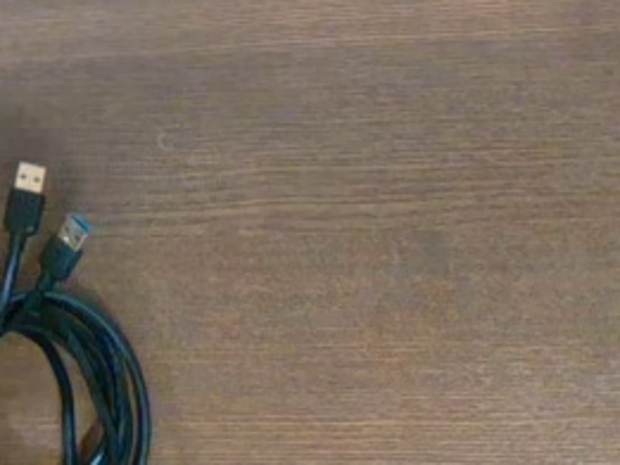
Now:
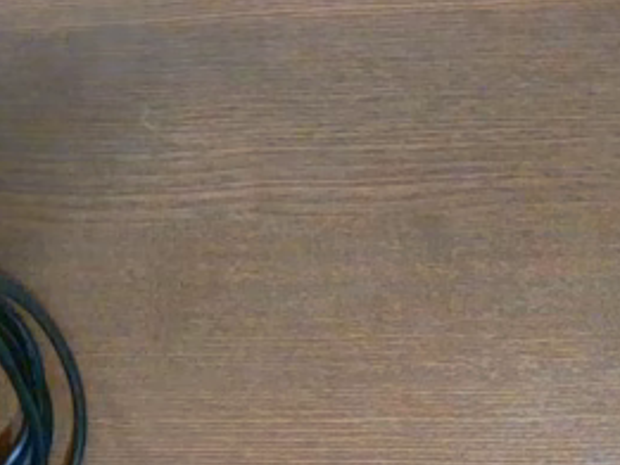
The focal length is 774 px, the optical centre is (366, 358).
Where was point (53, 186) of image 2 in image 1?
[73, 204]
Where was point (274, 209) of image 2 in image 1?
[281, 226]
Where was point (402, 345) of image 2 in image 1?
[402, 352]
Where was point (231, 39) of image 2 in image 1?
[242, 67]
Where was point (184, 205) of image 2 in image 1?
[196, 221]
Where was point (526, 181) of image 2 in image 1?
[518, 199]
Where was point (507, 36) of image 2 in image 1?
[500, 65]
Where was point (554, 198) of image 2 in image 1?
[545, 214]
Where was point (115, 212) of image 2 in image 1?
[131, 228]
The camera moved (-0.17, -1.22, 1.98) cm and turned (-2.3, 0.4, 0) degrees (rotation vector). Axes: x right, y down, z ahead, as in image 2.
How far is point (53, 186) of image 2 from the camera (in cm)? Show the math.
Same point in image 1: (73, 204)
Lens distortion: small
Corrected for the turn = (73, 204) rotated by (2.3, -0.4, 0) degrees = (64, 171)
Disparity in y = 171 − 186 = -15 px
Pixels from centre = 171 − 358 = -187 px
Depth = (focal length × move down − pixels from centre × move ahead) / disparity = (774 × (-1.22) − (-187) × 1.98) / (-15) = (-944.28 − (-370.26)) / (-15) = -574.02 / (-15) = 38.3 cm
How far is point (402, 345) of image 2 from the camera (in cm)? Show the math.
Same point in image 1: (402, 352)
Lens distortion: small
Corrected for the turn = (402, 352) rotated by (2.3, -0.4, 0) degrees = (397, 321)
Disparity in y = 321 − 345 = -24 px
Pixels from centre = 321 − 358 = -37 px
Depth = (focal length × move down − pixels from centre × move ahead) / disparity = (774 × (-1.22) − (-37) × 1.98) / (-24) = (-944.28 − (-73.26)) / (-24) = -871.02 / (-24) = 36.3 cm
